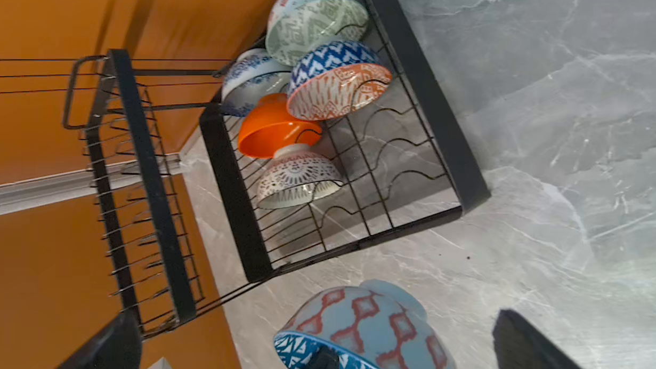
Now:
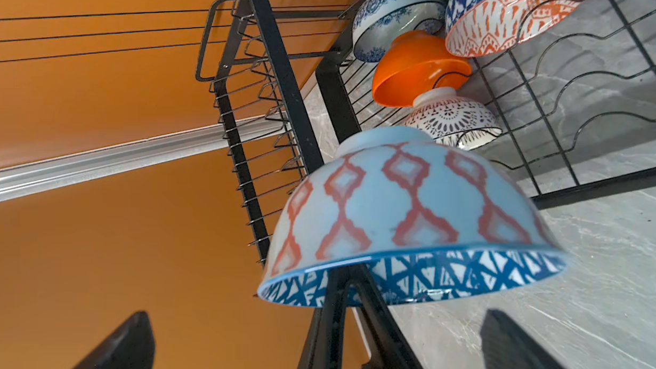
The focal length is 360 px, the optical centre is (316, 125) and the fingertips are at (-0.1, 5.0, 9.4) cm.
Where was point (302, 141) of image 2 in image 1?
[151, 196]
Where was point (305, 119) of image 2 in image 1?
[155, 174]
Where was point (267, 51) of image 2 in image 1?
[123, 112]
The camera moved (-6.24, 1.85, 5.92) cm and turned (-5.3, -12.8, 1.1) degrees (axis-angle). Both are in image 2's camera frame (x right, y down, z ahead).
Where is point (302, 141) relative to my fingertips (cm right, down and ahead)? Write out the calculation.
Match in image 1: (151, 196)
Lens distortion: small
Corrected for the turn = (151, 196) rotated by (5.3, 12.8, -1.1) degrees = (243, 160)
Disparity in x = 243 - 302 = -59 px
Pixels from centre = 243 - 316 = -73 px
Depth = (focal length * move right - pixels from centre * move ahead) / disparity = (360 * (-6.24) - (-73) * 5.92) / (-59) = (-2246.4 - (-432.16)) / (-59) = -1814.24 / (-59) = 30.7 cm
Right of the camera = (x - centre x) * depth / focal length = (302 - 316) * 30.7 / 360 = -1.2 cm
Down from the camera = (y - centre y) * depth / focal length = (141 - 125) * 30.7 / 360 = 1.4 cm
From the fingertips = (right, down, depth) - fingertips = (-1.2, 1.4, 30.7) - (-0.1, 5.0, 9.4) = (-1.1, -3.6, 21.3) cm
Between the fingers? no
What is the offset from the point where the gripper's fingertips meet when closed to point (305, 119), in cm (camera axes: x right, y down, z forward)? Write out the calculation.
Match in image 1: (155, 174)
Lens distortion: small
Corrected for the turn = (155, 174) rotated by (5.3, 12.8, -1.1) degrees = (246, 140)
Disparity in x = 246 - 305 = -59 px
Pixels from centre = 246 - 316 = -70 px
Depth = (focal length * move right - pixels from centre * move ahead) / disparity = (360 * (-6.24) - (-70) * 5.92) / (-59) = (-2246.4 - (-414.4)) / (-59) = -1832 / (-59) = 31.1 cm
Right of the camera = (x - centre x) * depth / focal length = (305 - 316) * 31.1 / 360 = -1.0 cm
Down from the camera = (y - centre y) * depth / focal length = (119 - 125) * 31.1 / 360 = -0.5 cm
From the fingertips = (right, down, depth) - fingertips = (-1.0, -0.5, 31.1) - (-0.1, 5.0, 9.4) = (-0.9, -5.5, 21.7) cm
Between the fingers? no
